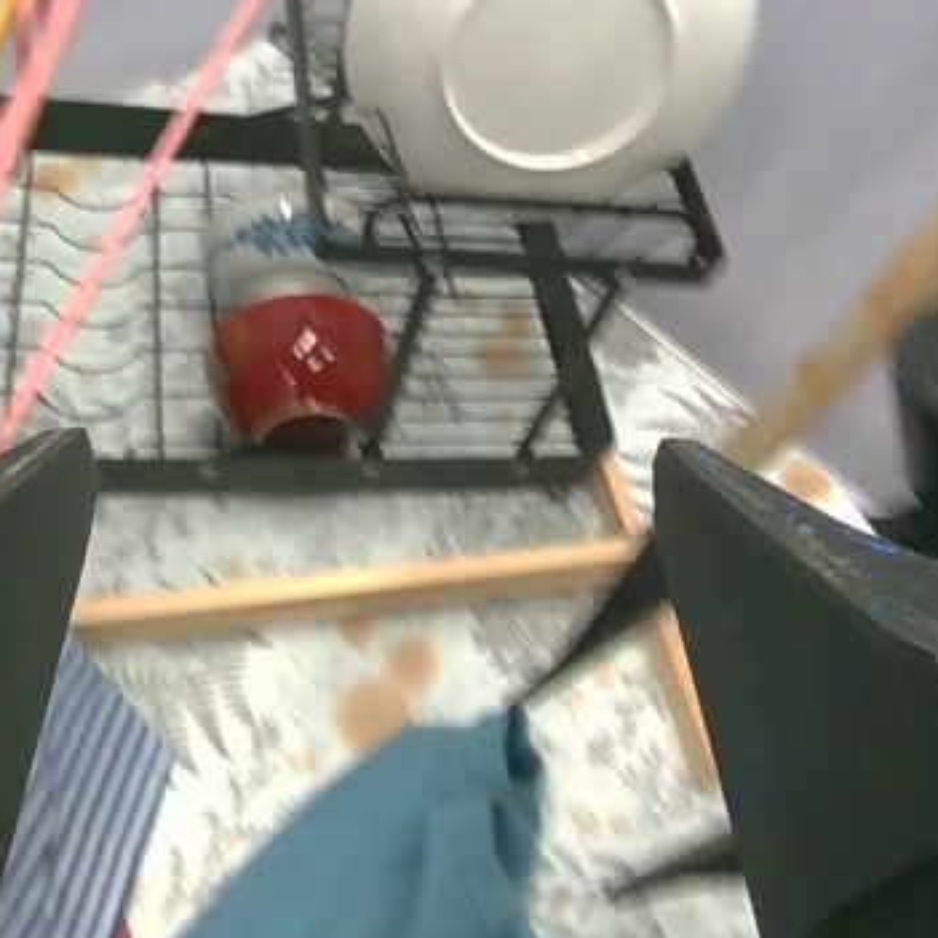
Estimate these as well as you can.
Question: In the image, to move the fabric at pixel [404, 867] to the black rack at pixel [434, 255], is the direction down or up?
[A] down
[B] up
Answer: B

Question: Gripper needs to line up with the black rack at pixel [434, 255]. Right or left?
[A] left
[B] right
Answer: B

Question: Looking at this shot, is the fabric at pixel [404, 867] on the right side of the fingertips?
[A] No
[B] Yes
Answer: B

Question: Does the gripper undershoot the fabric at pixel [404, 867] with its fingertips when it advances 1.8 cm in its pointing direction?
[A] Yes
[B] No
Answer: A

